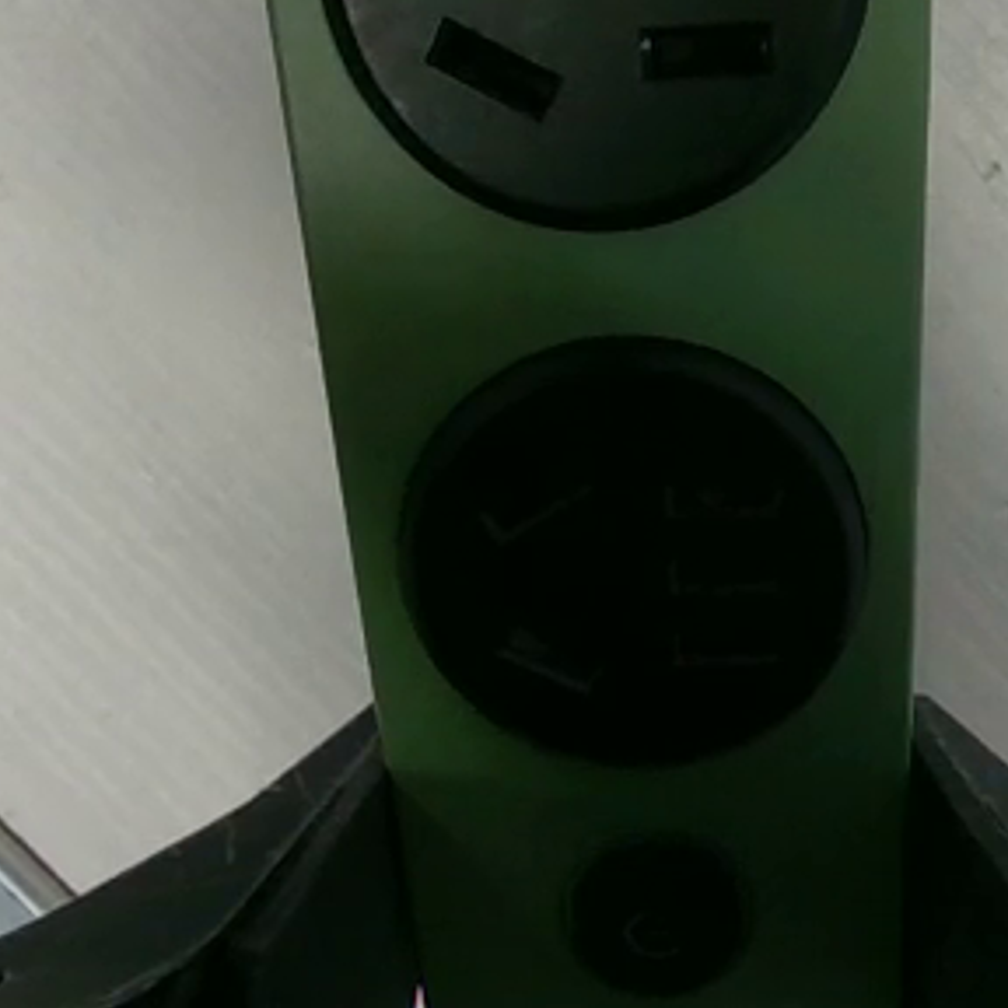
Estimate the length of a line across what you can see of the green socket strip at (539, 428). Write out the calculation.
True size ~ 4.6 cm
Edge pixels: (334, 428), (915, 428)
Size in pixels = 915 - 334 = 581 px
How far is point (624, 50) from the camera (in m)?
0.09
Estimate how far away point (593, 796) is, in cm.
12.1
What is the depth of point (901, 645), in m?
0.12
